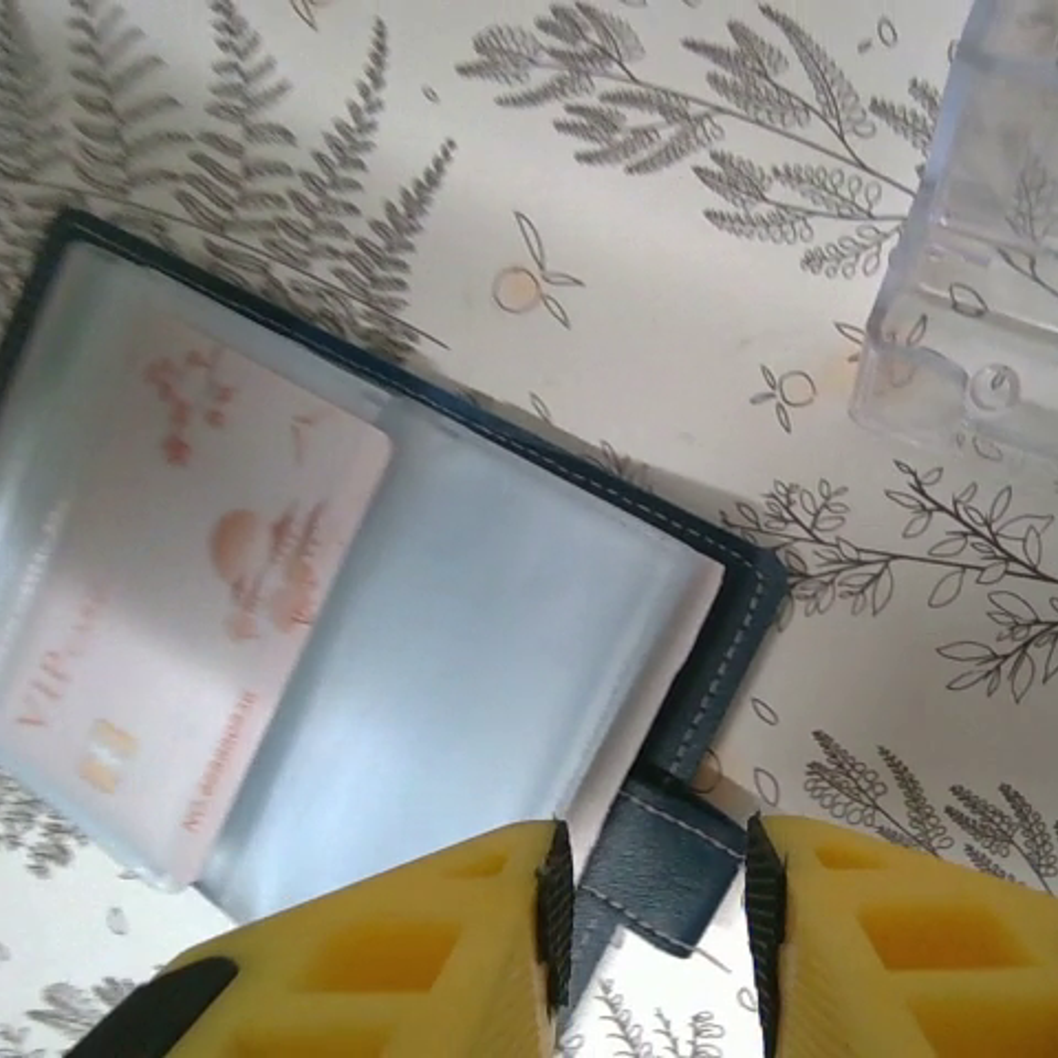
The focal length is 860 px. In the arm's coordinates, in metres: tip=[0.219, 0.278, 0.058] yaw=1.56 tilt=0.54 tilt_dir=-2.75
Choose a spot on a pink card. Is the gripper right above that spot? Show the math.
Pink card: pixel (230, 483)
Where the gripper would land: (725, 760)
Error right in the image ≈ -0.083 m
Error up in the image ≈ 0.047 m
Image right, in the arm's axes = (cos(yaw), sin(yaw)) = (cos(1.56), sin(1.56)) = (0.011, 1.000)
Image up, in the arm's axes = (-sin(yaw), cos(yaw)) = (-1.000, 0.011)
Move = error right × image right + error up × image up = -0.083 × (0.011, 1.000) + 0.047 × (-1.000, 0.011) = (-0.048, -0.082) m
New position = tip + move = (0.219, 0.278) + (-0.048, -0.082) = (0.171, 0.196) m
Distance to move = √((-0.048)² + (-0.082)²) = 0.095 m
Lined up (within 0.02 m)? 0.095 ≥ 0.02, so no
